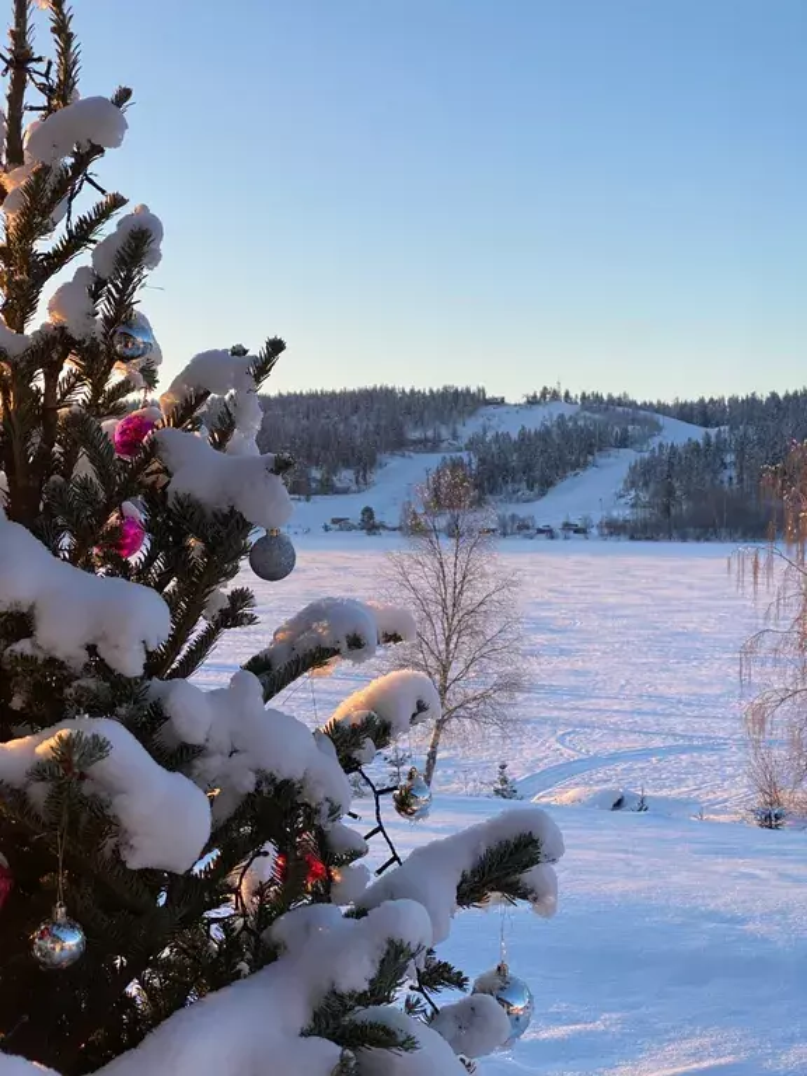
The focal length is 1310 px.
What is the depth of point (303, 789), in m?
1.35
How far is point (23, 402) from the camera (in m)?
1.33
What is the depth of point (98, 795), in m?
1.29
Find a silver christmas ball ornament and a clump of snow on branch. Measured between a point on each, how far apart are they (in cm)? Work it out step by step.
Silver christmas ball ornament: at (509, 998), depth ≈ 144.3 cm
Clump of snow on branch: at (461, 859), depth ≈ 137.7 cm
Offset in the image plane ≈ 17.8 cm
Depth offset = 144.3 - 137.7 = 6.6 cm
Straight-line distance = √(offset in the image plane² + depth offset²) = √(17.8² + 6.6²) = 19.0 cm
